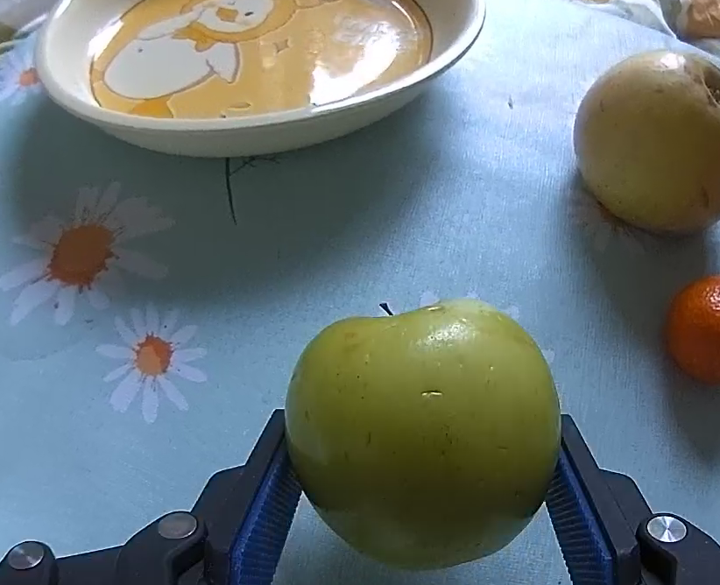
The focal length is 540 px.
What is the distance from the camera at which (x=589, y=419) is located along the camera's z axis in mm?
148

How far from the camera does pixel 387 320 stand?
95mm

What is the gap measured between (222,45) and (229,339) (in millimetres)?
145

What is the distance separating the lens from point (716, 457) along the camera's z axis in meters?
0.140

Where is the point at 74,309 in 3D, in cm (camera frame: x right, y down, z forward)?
(-9.5, 0.6, 16.2)

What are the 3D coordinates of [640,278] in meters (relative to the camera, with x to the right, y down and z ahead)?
(0.100, -0.005, 0.176)

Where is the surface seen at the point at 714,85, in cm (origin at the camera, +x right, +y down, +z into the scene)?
(12.6, -7.6, 15.4)

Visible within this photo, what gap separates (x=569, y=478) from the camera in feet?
0.287

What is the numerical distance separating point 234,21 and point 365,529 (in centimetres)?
23.7

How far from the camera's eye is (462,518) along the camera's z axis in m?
0.083

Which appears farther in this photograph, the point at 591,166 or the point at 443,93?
the point at 443,93

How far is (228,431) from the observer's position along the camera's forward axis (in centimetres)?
14.5

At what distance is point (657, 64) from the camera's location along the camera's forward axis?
0.502 ft

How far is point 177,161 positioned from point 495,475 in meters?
0.167

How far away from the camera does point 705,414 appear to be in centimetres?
14.8

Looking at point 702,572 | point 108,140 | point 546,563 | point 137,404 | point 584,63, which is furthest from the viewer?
point 584,63

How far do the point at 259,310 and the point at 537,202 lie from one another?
0.353 ft

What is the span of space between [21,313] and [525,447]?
0.538ft

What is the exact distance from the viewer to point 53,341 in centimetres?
15.6

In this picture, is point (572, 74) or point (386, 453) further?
point (572, 74)

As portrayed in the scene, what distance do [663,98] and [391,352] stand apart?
0.133 m

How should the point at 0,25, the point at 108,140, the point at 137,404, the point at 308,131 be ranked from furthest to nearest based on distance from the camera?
the point at 0,25
the point at 108,140
the point at 308,131
the point at 137,404

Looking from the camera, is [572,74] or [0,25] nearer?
[572,74]
